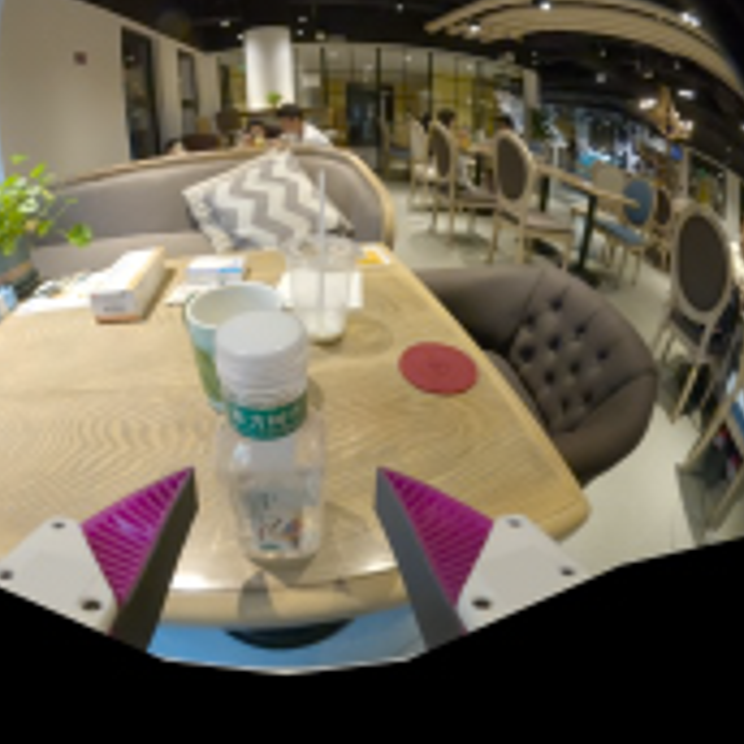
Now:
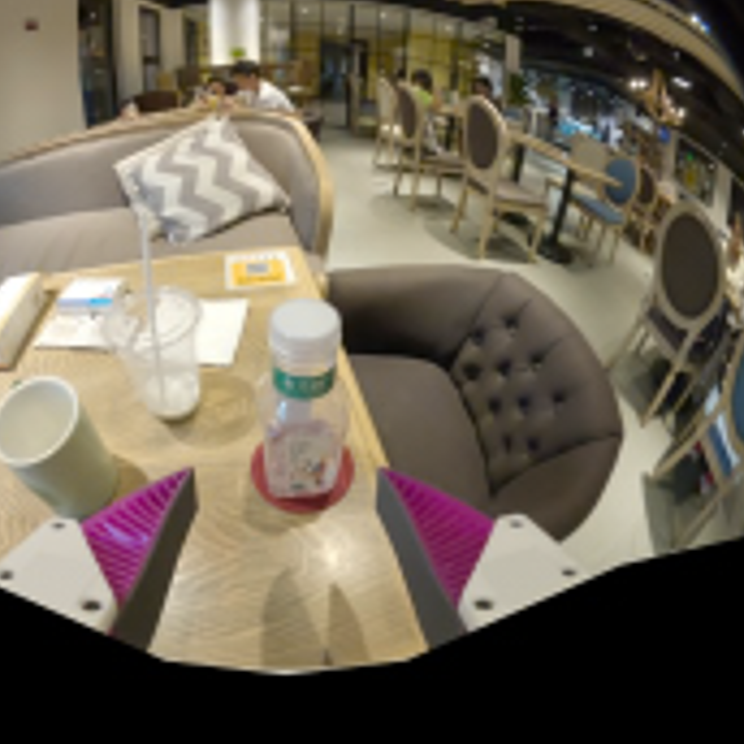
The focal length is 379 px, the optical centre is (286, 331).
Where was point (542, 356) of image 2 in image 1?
[585, 326]
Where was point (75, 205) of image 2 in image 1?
[143, 227]
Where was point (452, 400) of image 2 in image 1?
[513, 380]
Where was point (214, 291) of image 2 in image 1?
[332, 268]
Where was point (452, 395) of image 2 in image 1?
[512, 377]
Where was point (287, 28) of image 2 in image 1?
[318, 74]
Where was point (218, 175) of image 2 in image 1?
[287, 200]
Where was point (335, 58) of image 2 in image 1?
[361, 104]
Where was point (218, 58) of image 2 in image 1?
[255, 102]
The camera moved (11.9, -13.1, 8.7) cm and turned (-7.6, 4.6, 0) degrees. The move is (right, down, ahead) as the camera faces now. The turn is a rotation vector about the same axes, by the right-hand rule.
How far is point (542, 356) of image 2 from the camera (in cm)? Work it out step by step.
In image 1: (585, 326)
Lens distortion: too large to triangulate
Estimated depth ≈ 53.2 cm
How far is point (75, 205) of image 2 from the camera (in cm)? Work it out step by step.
In image 1: (143, 227)
Lens distortion: too large to triangulate
Estimated depth ≈ 129.7 cm
